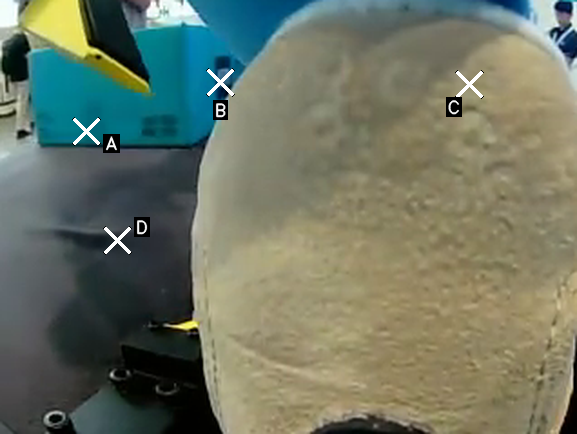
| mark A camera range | 46.6cm |
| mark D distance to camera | 24.1cm |
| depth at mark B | 49.0cm |
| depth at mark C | 4.3cm |
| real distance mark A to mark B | 20.2cm |
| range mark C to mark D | 24.5cm |
